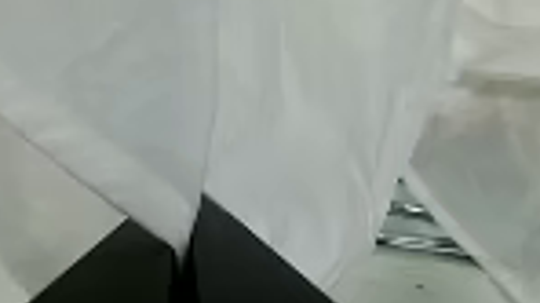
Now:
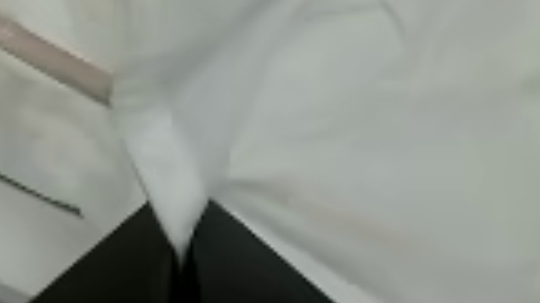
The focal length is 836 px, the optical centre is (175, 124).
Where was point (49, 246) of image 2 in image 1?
out of view
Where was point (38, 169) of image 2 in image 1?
out of view
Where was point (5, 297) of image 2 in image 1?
out of view
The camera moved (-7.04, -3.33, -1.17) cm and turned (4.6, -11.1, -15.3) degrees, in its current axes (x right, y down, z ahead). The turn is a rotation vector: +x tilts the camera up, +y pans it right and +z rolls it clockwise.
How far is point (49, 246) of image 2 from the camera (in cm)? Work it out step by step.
In image 1: out of view, so can't triangulate
Depth ≈ 53.7 cm
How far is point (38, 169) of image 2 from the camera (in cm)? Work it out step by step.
In image 1: out of view, so can't triangulate
Depth ≈ 52.7 cm
